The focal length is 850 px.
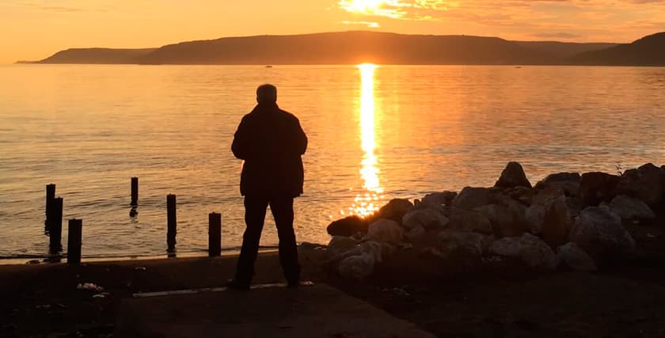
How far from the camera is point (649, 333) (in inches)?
356

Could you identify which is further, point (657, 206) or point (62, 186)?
point (62, 186)

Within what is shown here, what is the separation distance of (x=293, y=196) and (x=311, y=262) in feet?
13.1

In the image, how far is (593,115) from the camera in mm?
69250

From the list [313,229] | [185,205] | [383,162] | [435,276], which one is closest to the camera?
[435,276]

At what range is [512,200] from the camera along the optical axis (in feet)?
55.8

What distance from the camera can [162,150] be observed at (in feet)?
141

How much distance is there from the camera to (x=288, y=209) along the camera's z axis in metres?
9.19

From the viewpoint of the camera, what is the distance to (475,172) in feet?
115

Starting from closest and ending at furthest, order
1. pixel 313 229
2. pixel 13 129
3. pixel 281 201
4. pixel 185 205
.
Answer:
1. pixel 281 201
2. pixel 313 229
3. pixel 185 205
4. pixel 13 129

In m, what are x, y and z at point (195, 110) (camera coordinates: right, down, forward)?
(-12.30, -5.25, 76.44)

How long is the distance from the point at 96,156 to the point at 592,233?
102 ft

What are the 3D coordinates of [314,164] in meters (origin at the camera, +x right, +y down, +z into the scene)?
(-0.78, -0.21, 37.56)

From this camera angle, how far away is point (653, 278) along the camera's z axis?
1176 cm

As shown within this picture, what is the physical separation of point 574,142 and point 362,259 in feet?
125

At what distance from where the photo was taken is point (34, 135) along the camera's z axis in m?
50.1

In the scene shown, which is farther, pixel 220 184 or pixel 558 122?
pixel 558 122

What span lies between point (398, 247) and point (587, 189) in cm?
616

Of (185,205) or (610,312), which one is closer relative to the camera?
(610,312)

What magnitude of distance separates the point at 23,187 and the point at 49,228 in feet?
28.7

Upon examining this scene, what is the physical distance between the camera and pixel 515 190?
63.0ft

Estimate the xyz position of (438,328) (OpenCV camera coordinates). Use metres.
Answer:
(1.16, 1.74, 9.32)

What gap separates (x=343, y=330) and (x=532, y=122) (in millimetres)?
57953
